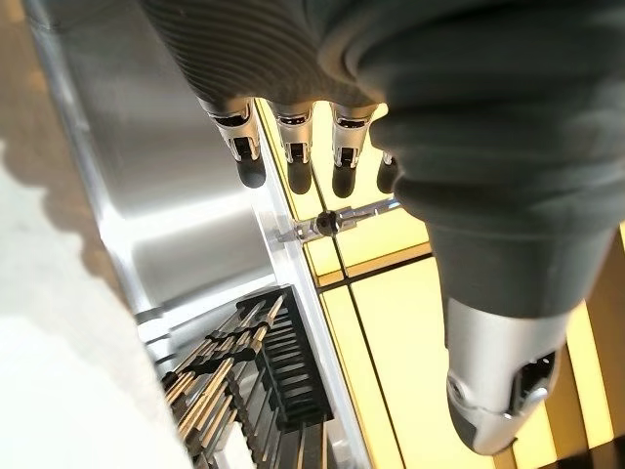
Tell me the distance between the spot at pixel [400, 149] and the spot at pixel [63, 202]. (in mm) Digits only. 139
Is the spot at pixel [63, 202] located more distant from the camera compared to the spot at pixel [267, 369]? No
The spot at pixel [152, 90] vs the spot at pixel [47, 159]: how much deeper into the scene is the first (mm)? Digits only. 357
